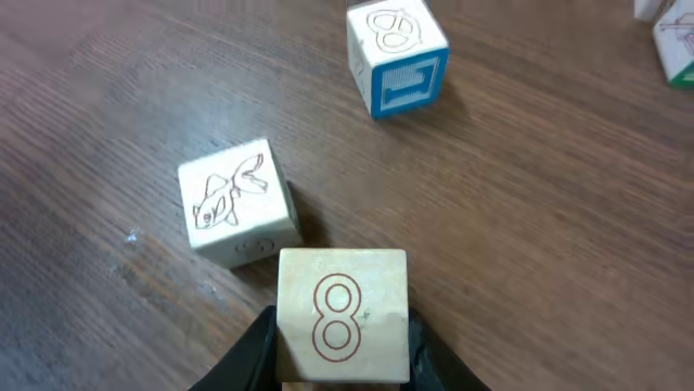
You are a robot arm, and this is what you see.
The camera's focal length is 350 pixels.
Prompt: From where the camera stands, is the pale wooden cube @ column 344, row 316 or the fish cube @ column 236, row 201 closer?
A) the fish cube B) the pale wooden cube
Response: B

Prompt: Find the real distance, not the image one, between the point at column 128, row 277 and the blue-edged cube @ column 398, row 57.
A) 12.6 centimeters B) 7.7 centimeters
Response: A

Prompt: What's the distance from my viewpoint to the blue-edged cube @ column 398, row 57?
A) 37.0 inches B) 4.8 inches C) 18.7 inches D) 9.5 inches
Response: B

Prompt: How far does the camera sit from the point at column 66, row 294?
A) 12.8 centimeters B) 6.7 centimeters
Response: A

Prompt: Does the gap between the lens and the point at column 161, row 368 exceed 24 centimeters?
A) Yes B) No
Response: B

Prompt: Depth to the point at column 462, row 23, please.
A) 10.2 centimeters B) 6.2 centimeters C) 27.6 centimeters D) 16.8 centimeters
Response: D

